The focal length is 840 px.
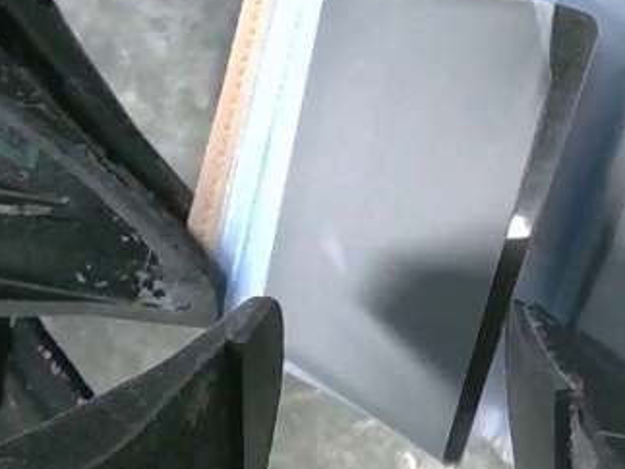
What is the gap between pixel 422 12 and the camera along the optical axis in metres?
0.144

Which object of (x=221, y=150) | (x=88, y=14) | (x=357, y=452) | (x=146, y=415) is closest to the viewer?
(x=146, y=415)

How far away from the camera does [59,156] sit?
6.88 inches

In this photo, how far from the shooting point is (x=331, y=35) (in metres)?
0.158

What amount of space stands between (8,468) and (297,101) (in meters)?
0.101

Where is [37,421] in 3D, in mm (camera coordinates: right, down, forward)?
(-115, 79, 377)

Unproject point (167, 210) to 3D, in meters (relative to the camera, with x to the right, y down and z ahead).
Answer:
(-0.030, -0.005, 0.185)

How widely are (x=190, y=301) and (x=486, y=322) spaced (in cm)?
6.8

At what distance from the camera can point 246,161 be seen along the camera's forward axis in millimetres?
176

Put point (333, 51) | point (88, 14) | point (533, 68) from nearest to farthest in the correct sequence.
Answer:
point (533, 68), point (333, 51), point (88, 14)

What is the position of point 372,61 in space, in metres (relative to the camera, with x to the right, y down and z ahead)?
(0.011, -0.032, 0.153)

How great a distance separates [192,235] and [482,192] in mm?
70

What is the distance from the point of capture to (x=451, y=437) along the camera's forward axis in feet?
0.515

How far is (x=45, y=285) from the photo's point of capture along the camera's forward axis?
0.191 meters

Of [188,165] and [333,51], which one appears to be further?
[188,165]

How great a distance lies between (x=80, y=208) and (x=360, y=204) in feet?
0.198

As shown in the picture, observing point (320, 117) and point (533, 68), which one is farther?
point (320, 117)

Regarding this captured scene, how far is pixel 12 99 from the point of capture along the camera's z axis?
17.1 cm

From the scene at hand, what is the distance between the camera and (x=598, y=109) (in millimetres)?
134

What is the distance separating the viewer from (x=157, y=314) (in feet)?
0.615

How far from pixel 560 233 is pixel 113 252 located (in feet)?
0.311

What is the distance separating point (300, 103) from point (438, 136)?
0.105ft

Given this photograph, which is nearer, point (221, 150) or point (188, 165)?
point (221, 150)
